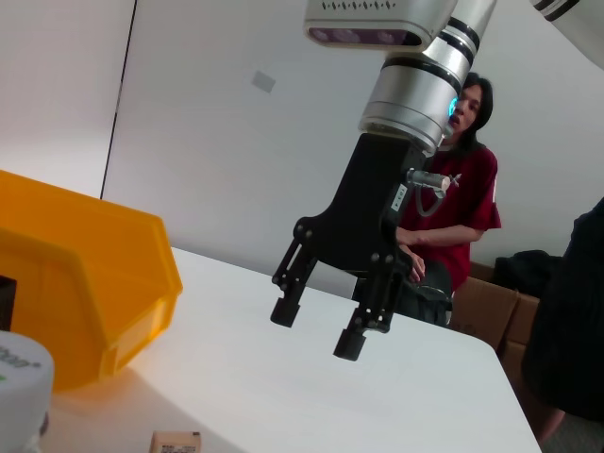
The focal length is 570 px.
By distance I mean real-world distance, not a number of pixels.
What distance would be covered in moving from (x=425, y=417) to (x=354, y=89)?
452mm

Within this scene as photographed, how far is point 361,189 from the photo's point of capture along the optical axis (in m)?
0.38

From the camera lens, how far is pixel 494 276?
2.92 metres

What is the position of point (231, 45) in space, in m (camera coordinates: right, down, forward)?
(-0.089, -0.257, 0.807)

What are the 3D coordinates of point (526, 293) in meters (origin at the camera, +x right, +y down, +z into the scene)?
(1.073, 0.301, 2.697)

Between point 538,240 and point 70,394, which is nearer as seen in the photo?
point 70,394

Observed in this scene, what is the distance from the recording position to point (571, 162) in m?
2.76

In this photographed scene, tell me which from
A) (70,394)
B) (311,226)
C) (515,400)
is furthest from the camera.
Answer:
(515,400)

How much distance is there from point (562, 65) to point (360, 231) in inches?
105.57

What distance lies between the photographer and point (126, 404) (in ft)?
1.48

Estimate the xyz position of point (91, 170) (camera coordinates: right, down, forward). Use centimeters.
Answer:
(-29.1, -8.4, 82.5)

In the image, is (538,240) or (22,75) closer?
(22,75)

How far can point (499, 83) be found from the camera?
2705 millimetres

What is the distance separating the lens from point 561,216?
2824 mm

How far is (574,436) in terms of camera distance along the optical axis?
2.42 m

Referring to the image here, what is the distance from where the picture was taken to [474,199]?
2.08 metres

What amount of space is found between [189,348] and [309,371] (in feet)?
0.40

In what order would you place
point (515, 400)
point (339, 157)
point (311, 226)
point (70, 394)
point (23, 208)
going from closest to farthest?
point (311, 226) < point (70, 394) < point (23, 208) < point (515, 400) < point (339, 157)

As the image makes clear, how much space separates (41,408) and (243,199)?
715mm

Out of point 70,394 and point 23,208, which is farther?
point 23,208

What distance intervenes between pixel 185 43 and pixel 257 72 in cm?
10.9

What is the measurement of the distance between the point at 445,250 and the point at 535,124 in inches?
39.08

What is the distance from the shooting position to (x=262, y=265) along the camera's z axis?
87.4cm
